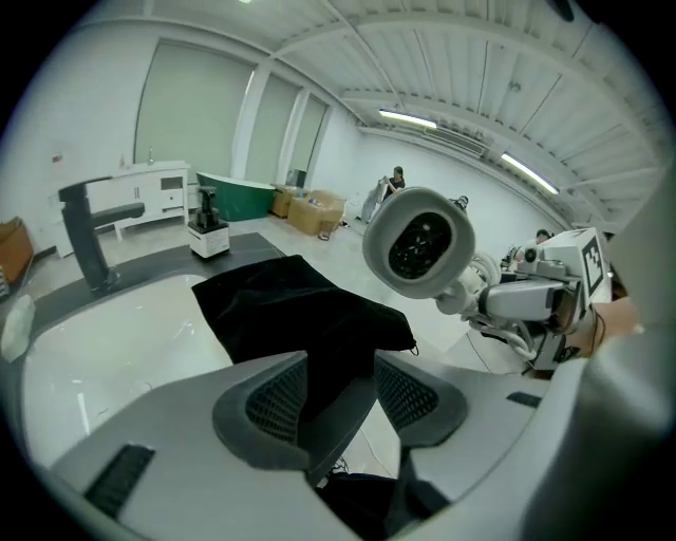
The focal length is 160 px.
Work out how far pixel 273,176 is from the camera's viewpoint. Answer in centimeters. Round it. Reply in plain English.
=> The range from the camera to pixel 273,176 is 288 cm.
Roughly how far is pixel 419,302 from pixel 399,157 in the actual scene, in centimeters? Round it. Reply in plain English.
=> A straight line from pixel 419,302 to pixel 399,157 would be 383 cm long.
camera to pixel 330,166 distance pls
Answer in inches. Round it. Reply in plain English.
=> The camera is separated from pixel 330,166 by 141 in.
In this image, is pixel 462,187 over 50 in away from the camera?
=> yep
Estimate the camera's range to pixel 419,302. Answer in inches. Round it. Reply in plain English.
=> Pixel 419,302 has a depth from the camera of 53 in.
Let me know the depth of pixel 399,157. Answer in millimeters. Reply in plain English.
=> In camera coordinates, pixel 399,157 has a depth of 3395 mm.
